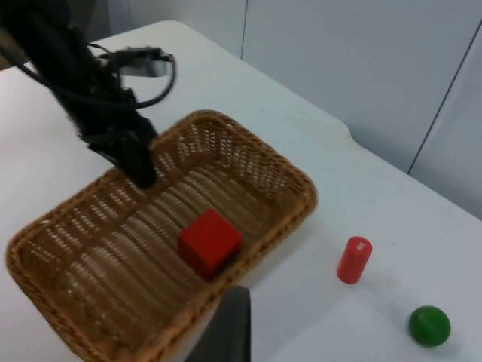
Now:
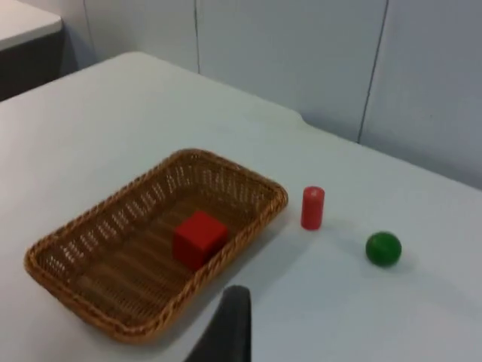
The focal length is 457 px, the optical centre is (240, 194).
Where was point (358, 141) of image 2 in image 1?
[409, 171]
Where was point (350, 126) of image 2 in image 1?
[404, 153]
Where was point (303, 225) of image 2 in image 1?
[338, 275]
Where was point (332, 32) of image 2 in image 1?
[405, 48]
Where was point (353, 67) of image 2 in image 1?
[421, 92]
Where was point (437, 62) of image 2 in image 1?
out of view
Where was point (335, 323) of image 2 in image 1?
out of view
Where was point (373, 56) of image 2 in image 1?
[449, 86]
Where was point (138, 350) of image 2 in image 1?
out of view
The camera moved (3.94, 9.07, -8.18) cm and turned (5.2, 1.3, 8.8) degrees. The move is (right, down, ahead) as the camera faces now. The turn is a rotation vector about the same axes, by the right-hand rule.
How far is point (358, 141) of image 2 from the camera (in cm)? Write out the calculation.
Same point in image 1: (409, 171)
Lens distortion: small
With the camera's turn undone = (409, 171) rotated by (-5.2, -1.3, -8.8) degrees = (395, 188)
Shift in y = 188 − 141 = 47 px
Pixels from centre = 188 − 194 = -6 px
Depth = (focal length × move down − pixels from centre × move ahead) ÷ shift = (457 × 9.07 − (-6) × (-8.18)) ÷ 47 = (4144.99 − 49.08) ÷ 47 = 4095.91 ÷ 47 = 87.1 cm
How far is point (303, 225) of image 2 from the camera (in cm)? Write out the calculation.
Same point in image 1: (338, 275)
Lens distortion: small
With the camera's turn undone = (338, 275) rotated by (-5.2, -1.3, -8.8) degrees = (344, 302)
Shift in y = 302 − 225 = 77 px
Pixels from centre = 302 − 194 = 108 px
Depth = (focal length × move down − pixels from centre × move ahead) ÷ shift = (457 × 9.07 − 108 × (-8.18)) ÷ 77 = (4144.99 − (-883.44)) ÷ 77 = 5028.43 ÷ 77 = 65.3 cm
